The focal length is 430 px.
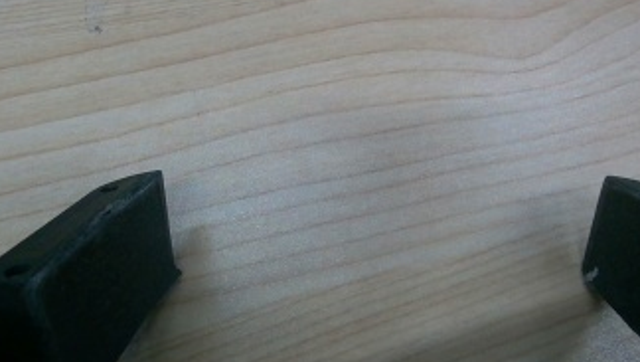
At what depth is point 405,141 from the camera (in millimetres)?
108

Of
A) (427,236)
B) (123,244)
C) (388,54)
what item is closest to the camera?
(123,244)

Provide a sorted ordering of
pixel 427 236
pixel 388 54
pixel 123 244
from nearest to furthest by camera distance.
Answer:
pixel 123 244 → pixel 427 236 → pixel 388 54

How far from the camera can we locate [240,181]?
0.105 metres

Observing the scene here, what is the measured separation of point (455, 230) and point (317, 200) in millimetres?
33

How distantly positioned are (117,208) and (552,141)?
0.100 metres

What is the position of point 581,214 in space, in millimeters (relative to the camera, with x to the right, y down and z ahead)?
(62, 8, 99)

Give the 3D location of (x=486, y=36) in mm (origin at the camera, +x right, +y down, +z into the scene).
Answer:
(48, -42, 121)

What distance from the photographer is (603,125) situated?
108mm

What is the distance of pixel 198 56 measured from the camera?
0.121 meters

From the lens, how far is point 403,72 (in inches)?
4.61

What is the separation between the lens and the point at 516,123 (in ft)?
0.359

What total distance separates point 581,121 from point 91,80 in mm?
132

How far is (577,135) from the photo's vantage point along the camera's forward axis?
0.352 ft

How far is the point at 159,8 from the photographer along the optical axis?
129mm

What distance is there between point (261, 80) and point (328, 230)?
46 millimetres

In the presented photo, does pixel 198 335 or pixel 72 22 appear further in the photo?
pixel 72 22

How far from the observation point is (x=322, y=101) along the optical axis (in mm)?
114

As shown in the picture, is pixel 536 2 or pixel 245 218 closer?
pixel 245 218

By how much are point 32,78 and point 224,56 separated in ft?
0.172

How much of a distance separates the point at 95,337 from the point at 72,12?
0.106m

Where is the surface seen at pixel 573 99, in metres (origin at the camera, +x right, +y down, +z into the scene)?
(0.068, -0.022, 0.112)

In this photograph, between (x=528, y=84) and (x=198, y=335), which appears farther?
(x=528, y=84)
